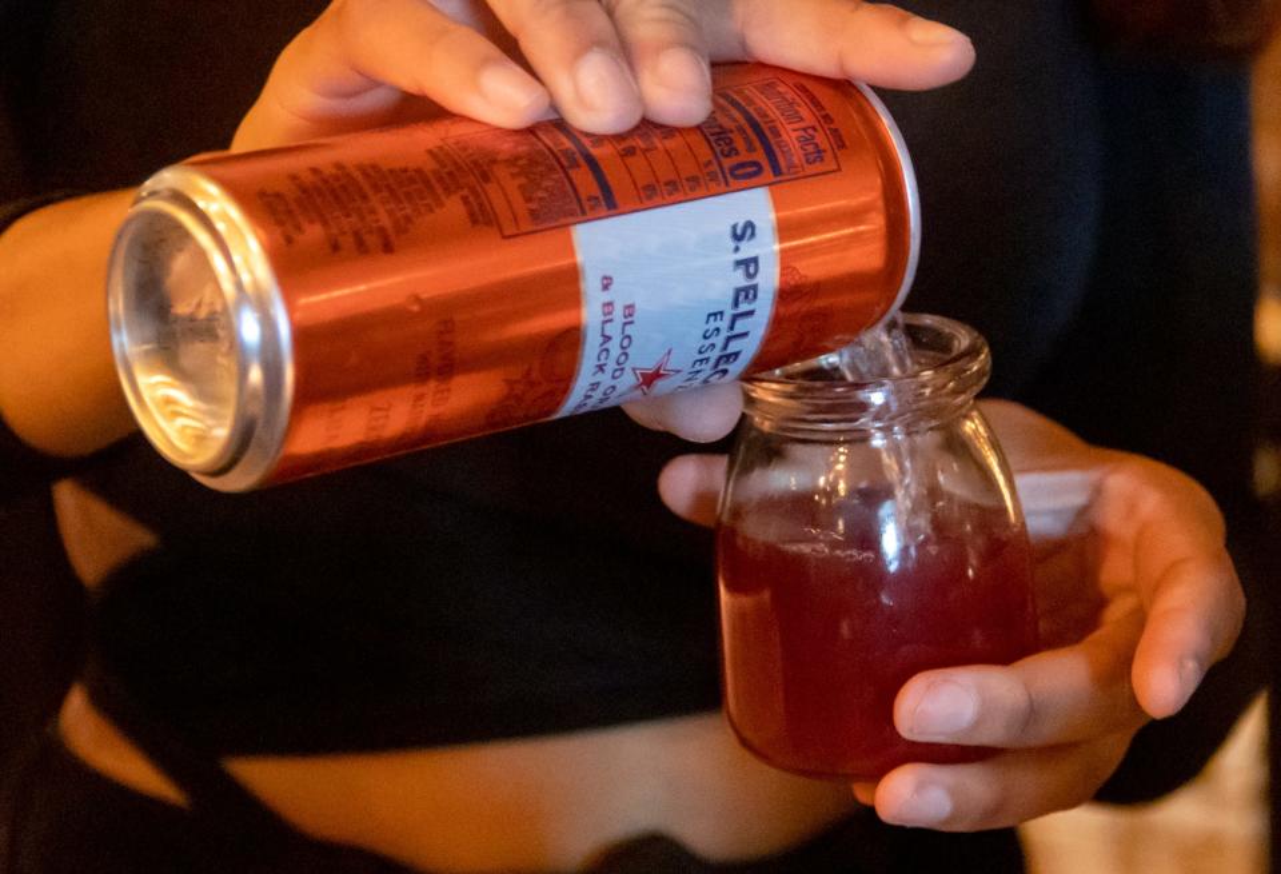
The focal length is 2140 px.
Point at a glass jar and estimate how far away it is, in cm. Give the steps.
Pixel: (865, 551)
Edge pixels: (817, 771), (917, 315)
Apparent size = sqrt((917 - 817)^2 + (771 - 315)^2) = 467 px
Physical size: about 9.3 cm
Distance = focal length * physical size / apparent size = 2140 * 9.3 / 467 = 42.6 cm
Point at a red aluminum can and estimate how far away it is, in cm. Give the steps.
Pixel: (502, 271)
Edge pixels: (115, 344), (916, 198)
Apparent size = sqrt((916 - 115)^2 + (344 - 198)^2) = 814 px
Physical size: about 13.5 cm
Distance = focal length * physical size / apparent size = 2140 * 13.5 / 814 = 35.5 cm
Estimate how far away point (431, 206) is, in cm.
34.7
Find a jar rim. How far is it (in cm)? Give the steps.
Pixel: (877, 395)
Edge pixels: (749, 408), (989, 360)
Apparent size = sqrt((989 - 749)^2 + (408 - 360)^2) = 245 px
Physical size: about 4.9 cm
Distance = focal length * physical size / apparent size = 2140 * 4.9 / 245 = 42.8 cm
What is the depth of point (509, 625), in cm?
49.7
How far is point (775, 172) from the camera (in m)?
0.370
